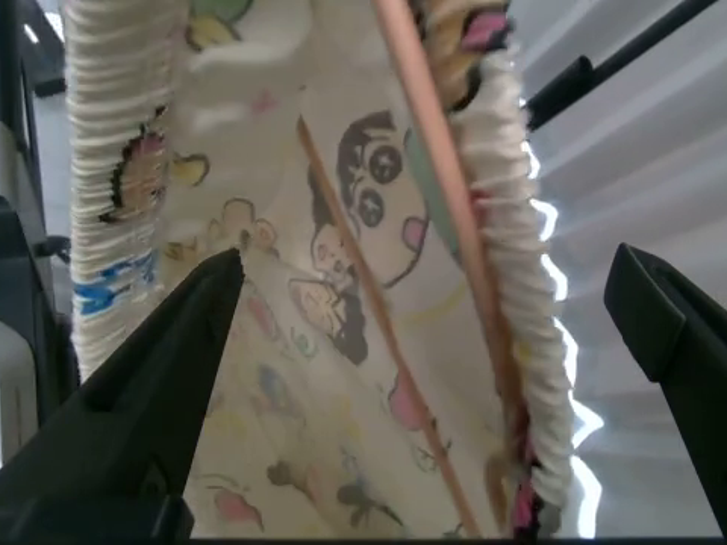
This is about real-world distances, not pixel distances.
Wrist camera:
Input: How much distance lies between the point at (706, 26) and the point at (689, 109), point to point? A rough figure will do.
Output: Just about 17 centimetres.
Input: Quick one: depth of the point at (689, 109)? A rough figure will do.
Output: About 103 centimetres.
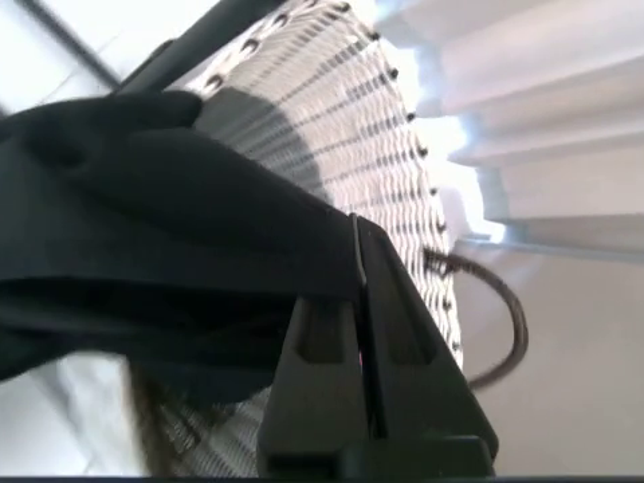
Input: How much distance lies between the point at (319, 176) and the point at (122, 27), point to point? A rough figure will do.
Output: Just about 39 centimetres.
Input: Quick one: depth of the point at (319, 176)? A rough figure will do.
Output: About 49 centimetres.
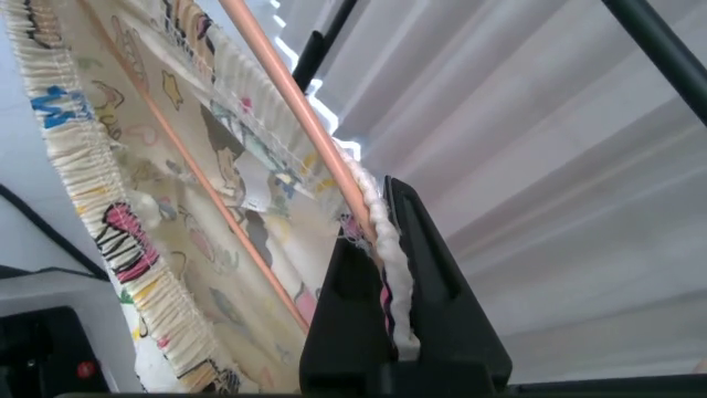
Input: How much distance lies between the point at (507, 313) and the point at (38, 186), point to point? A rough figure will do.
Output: Just about 142 centimetres.
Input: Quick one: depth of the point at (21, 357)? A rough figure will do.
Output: About 66 centimetres.
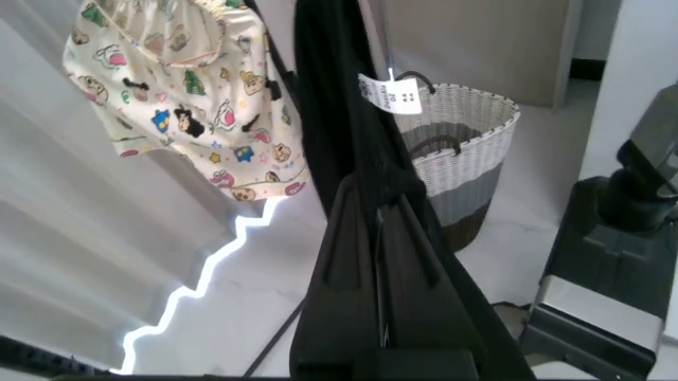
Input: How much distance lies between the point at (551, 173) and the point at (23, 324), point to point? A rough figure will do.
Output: Just about 178 centimetres.
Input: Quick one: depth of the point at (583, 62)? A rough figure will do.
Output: About 138 centimetres.
